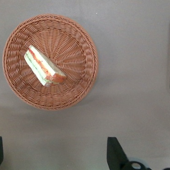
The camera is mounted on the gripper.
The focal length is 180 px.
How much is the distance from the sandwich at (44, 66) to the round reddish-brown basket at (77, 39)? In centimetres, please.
That's roughly 14.6 centimetres.
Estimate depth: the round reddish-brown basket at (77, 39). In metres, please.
I'd say 0.556 metres.
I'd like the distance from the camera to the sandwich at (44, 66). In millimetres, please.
Somewhere near 495 millimetres.
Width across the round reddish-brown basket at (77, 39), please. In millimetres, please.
I'd say 292 millimetres.
